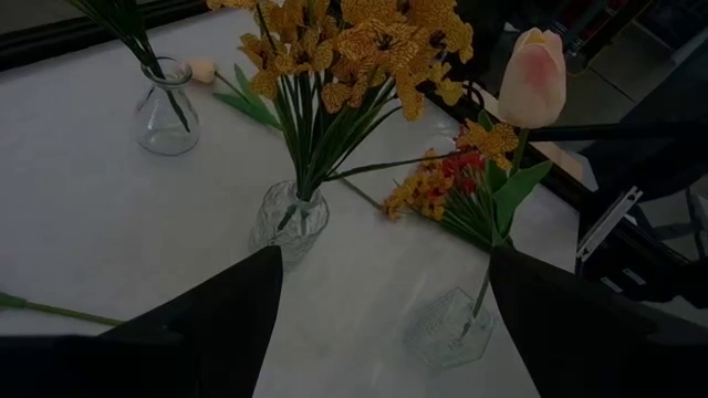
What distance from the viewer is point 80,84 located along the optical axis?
403mm

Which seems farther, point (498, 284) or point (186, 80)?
point (186, 80)

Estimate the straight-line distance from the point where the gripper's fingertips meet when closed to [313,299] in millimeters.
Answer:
284

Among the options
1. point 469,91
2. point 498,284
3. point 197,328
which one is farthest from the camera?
point 469,91

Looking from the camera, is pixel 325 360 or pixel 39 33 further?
pixel 39 33

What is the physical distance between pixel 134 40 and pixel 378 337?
35.7 cm

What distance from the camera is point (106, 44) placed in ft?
1.47

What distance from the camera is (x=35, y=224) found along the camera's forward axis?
312 millimetres

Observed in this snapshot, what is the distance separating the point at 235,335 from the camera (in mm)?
75

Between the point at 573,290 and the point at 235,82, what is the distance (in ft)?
1.69

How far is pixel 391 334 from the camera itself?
388 mm

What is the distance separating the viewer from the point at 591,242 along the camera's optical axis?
599 millimetres

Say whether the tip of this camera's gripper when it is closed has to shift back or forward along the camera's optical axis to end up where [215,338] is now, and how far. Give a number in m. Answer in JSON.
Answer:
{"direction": "back", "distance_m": 0.043}

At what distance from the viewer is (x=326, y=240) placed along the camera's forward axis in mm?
422

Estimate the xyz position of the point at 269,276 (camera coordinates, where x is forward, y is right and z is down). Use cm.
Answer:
(9.3, -2.3, 1.9)

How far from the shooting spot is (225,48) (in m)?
0.54

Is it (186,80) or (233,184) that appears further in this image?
(233,184)

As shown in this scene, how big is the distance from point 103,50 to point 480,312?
0.54 meters

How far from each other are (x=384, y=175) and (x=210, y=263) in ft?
0.88

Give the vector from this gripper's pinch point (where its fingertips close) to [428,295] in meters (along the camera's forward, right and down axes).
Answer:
(0.327, 0.078, 0.095)

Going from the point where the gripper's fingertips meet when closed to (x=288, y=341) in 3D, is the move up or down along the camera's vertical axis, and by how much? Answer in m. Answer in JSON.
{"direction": "down", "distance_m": 0.114}

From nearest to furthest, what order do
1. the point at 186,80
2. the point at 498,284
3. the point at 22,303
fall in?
1. the point at 498,284
2. the point at 22,303
3. the point at 186,80

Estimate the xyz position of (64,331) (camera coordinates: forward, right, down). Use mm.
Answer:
(281, -231, 102)

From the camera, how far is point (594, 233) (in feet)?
1.97

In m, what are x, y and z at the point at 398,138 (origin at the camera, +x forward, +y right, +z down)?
(0.583, 0.069, -0.103)

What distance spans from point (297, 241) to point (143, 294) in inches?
5.69

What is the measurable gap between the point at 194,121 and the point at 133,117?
0.07m
